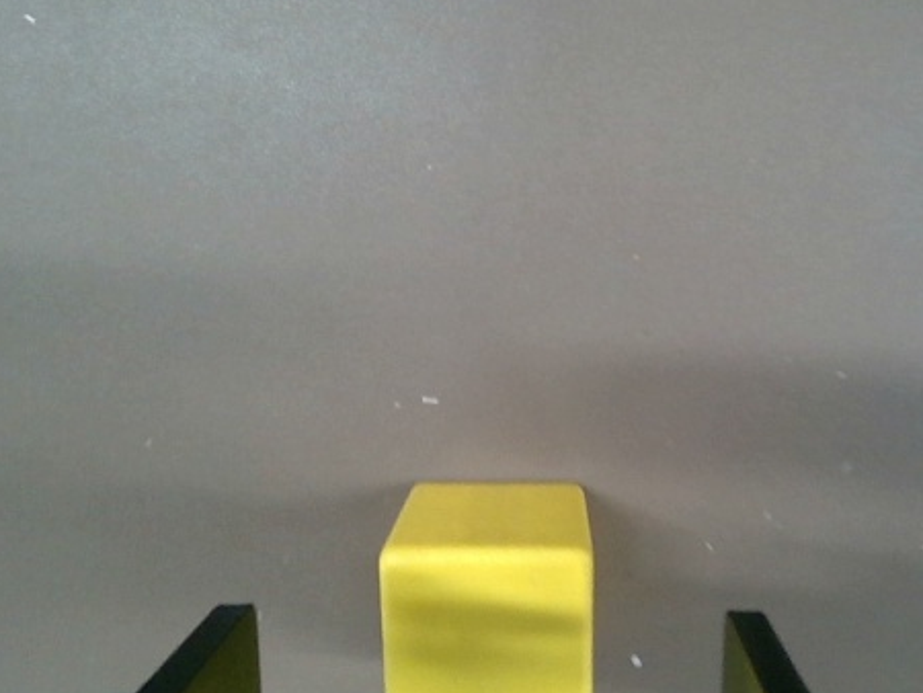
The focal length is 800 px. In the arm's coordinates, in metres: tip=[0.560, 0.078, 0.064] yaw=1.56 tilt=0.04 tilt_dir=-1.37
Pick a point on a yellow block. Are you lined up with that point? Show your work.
Yellow block: at (487, 634)
Going straight down, the gripper lands at: (507, 584)
Offset right in the picture ~ -0.005 m
Offset up in the picture ~ -0.012 m
Picture right, in the arm's axes = (cos(yaw), sin(yaw)) = (cos(1.56), sin(1.56)) = (0.011, 1.000)
Picture up, in the arm's axes = (-sin(yaw), cos(yaw)) = (-1.000, 0.011)
Move = offset right * picture right + offset up * picture up = -0.005 * (0.011, 1.000) + (-0.012) * (-1.000, 0.011) = (0.012, -0.005) m
Goal = tip + move = (0.560, 0.078) + (0.012, -0.005) = (0.572, 0.073) m
Length of the move = sqrt(0.012**2 + (-0.005)**2) = 0.013 m
Lined up (within 0.02 m)? 0.013 < 0.02, so yes
